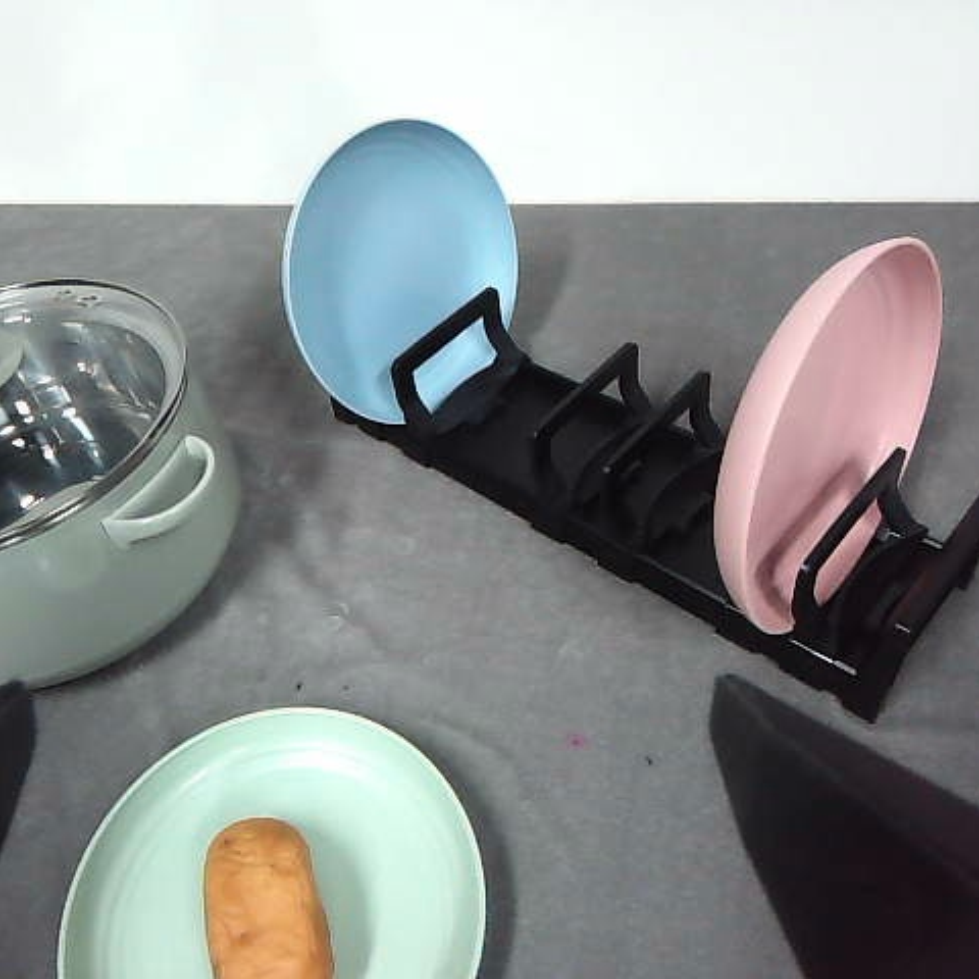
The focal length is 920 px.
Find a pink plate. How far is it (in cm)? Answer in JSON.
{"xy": [835, 451], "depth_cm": 52.2}
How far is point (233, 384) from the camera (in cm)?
74.8
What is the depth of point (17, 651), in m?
0.501
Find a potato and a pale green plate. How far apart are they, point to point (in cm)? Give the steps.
Potato: at (268, 898), depth ≈ 40.5 cm
Pale green plate: at (121, 906), depth ≈ 45.5 cm
Offset in the image plane ≈ 8.2 cm
Depth offset = 45.5 - 40.5 = 5.0 cm
Total distance = √(offset in the image plane² + depth offset²) = √(8.2² + 5.0²) = 9.6 cm
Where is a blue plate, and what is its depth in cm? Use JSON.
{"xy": [396, 245], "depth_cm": 64.7}
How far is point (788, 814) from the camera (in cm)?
9.4
